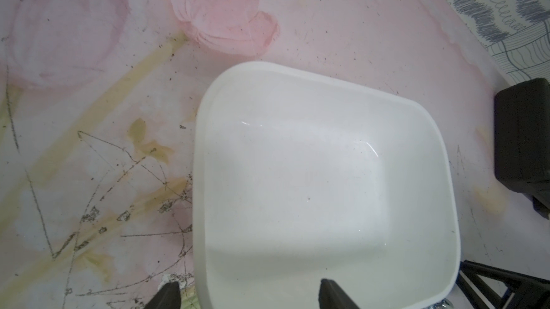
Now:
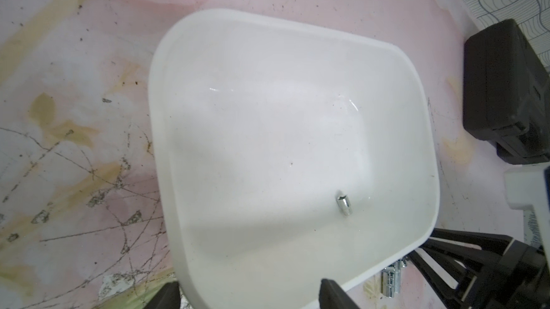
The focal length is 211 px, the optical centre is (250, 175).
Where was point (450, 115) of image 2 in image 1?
[481, 163]
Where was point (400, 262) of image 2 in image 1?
[430, 307]
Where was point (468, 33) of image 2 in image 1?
[498, 87]
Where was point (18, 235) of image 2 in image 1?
[106, 229]
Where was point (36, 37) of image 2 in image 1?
[140, 76]
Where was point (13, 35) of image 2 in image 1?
[125, 74]
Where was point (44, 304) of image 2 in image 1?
[116, 291]
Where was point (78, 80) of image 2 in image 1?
[164, 109]
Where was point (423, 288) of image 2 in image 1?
out of view
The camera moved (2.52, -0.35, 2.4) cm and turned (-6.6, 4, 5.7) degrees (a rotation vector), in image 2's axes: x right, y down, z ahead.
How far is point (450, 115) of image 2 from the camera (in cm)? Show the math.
Match in image 1: (481, 163)
Lens distortion: small
Corrected for the turn = (481, 163) rotated by (6.6, -4, -5.7) degrees = (451, 119)
Parallax in y = 119 - 115 = 4 px, too small to triangulate
Depth by eye ≈ 36.0 cm
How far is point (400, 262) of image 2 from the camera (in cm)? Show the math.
Match in image 1: (430, 307)
Lens distortion: small, but non-square pixels can throw off triangulation
Depth by eye ≈ 26.4 cm
